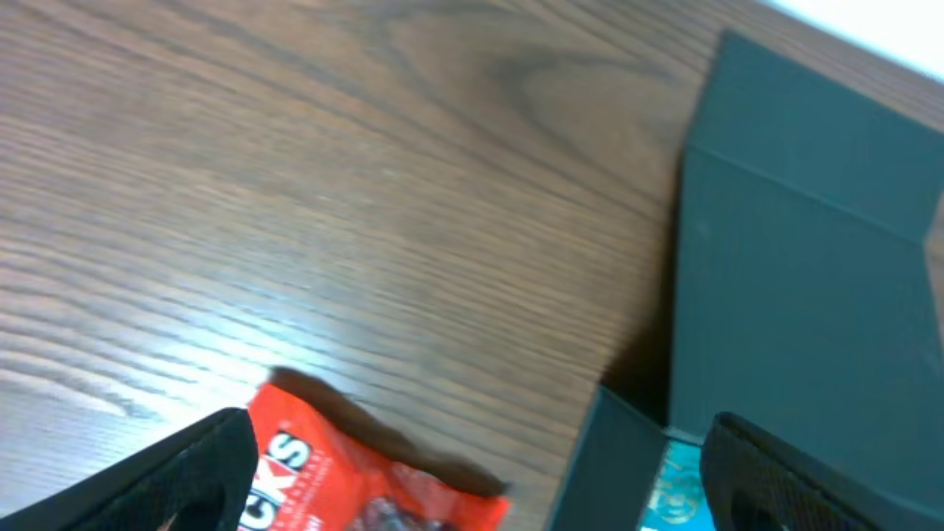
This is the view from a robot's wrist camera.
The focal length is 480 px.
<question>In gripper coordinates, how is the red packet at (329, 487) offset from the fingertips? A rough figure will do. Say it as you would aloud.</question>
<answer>Three inches to the left; six inches down; four inches forward</answer>
